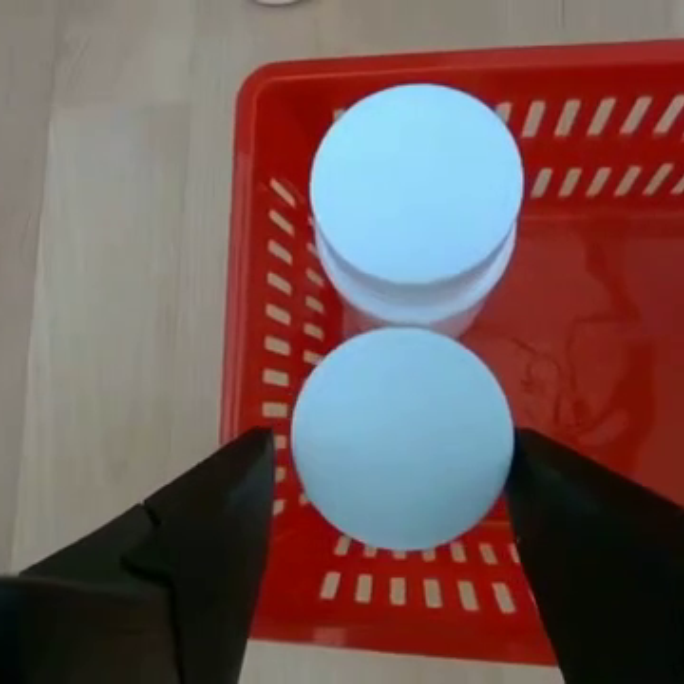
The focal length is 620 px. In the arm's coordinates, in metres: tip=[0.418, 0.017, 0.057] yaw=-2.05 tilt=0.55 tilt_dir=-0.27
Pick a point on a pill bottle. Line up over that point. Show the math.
Pill bottle: pixel (401, 428)
Where the gripper would land: (370, 454)
Offset right in the picture: about 0.005 m
Offset up in the picture: about 0.004 m
Picture right, in the arm's axes = (cos(yaw), sin(yaw)) = (cos(-2.05), sin(-2.05)) = (-0.461, -0.887)
Picture up, in the arm's axes = (-sin(yaw), cos(yaw)) = (0.887, -0.461)
Move = offset right * picture right + offset up * picture up = 0.005 * (-0.461, -0.887) + 0.004 * (0.887, -0.461) = (0.001, -0.006) m
Goal = tip + move = (0.418, 0.017) + (0.001, -0.006) = (0.419, 0.011) m
Length of the move = sqrt(0.001^2 + (-0.006)^2) = 0.006 m
Lined up before moving (within 0.02 m)? 0.006 < 0.02, so yes
